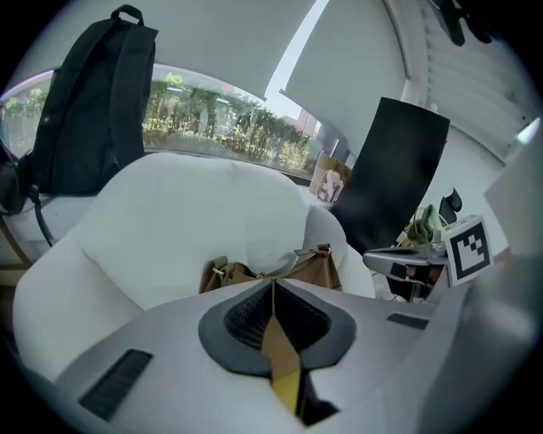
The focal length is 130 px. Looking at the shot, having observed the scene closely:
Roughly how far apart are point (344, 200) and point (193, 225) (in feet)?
2.143

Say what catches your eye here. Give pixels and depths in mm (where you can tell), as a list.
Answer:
- brown backpack [316,267]: 249 mm
- window [221,126]
- white seat [161,220]: 147 mm
- black panel [399,179]
- black backpack [93,102]

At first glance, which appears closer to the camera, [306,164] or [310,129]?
[310,129]

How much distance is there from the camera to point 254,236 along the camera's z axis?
249 mm

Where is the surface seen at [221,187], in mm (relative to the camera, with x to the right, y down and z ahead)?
(-83, -47, 203)

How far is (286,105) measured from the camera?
1.800 ft

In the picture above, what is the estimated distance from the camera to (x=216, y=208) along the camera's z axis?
19.7 centimetres

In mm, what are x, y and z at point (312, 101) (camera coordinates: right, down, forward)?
(199, -556, 480)

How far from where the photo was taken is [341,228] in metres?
0.443

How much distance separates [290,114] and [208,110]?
1.431ft

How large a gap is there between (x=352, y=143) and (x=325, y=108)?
1.532ft

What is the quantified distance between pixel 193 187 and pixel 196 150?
20.40 inches

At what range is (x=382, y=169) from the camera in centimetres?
44.8

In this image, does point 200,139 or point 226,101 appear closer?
point 226,101

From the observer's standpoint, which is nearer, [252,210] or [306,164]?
[252,210]

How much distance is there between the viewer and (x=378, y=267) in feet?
0.495

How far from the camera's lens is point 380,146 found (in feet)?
1.429

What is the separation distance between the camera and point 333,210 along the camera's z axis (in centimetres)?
65.0
